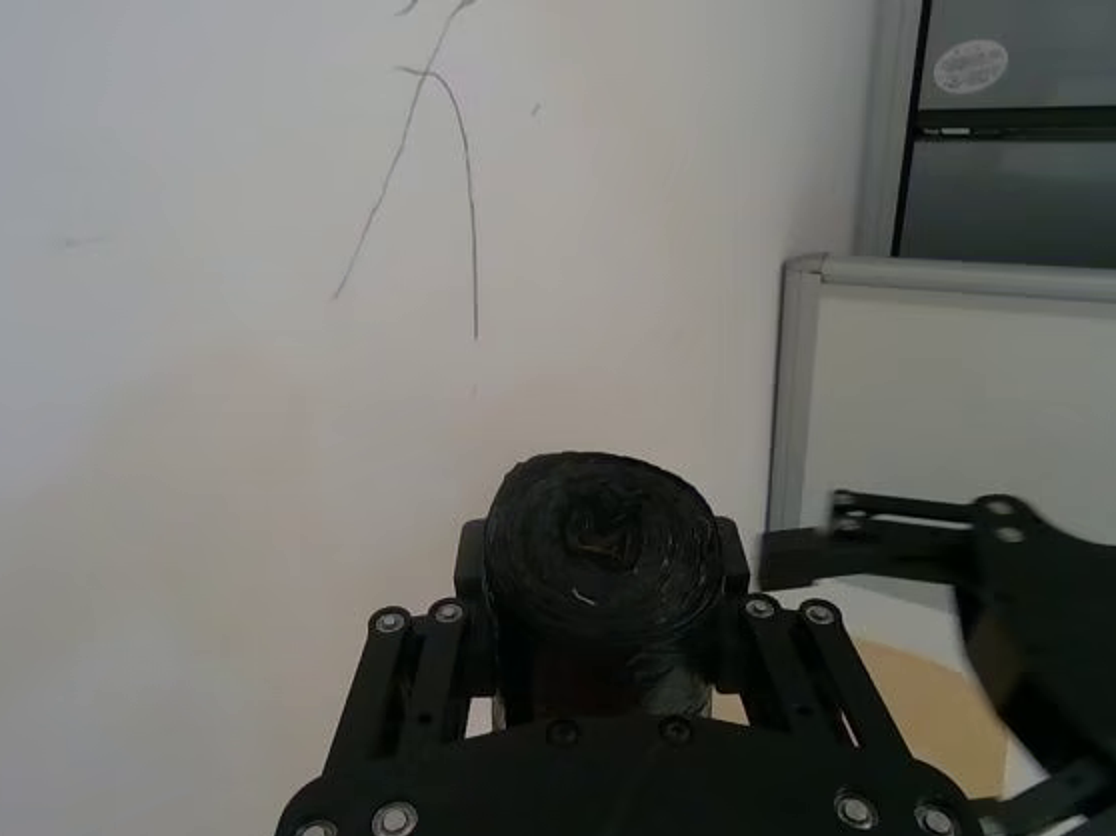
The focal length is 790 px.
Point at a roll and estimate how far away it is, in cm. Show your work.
Pixel: (607, 541)
Endpoints: (486, 591), (725, 579)
Apparent span = √((725 - 486)² + (591 - 579)²) = 239 px
Physical span ≈ 4.7 cm
Depth = focal length · physical span / apparent span = 790 · 4.7 / 239 = 15.5 cm
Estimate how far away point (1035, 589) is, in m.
0.186
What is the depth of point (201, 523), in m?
0.253
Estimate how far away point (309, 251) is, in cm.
25.0
